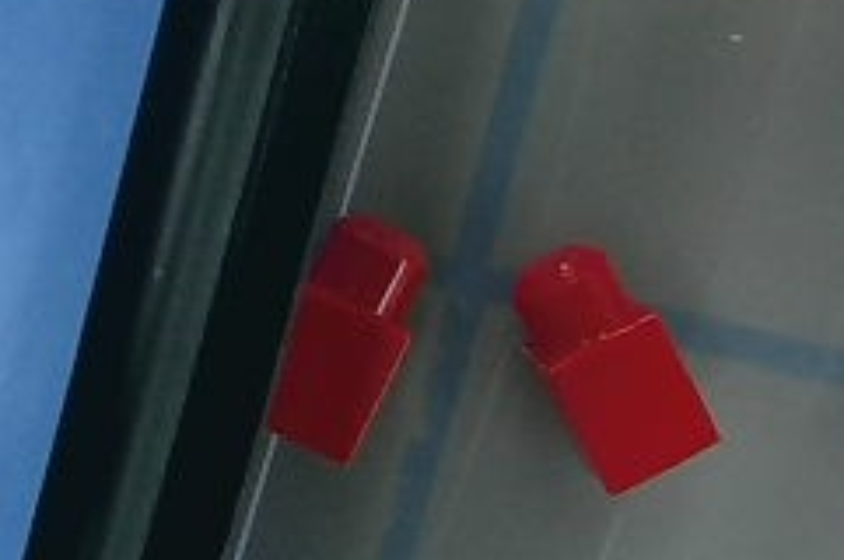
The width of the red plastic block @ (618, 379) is 3 cm.
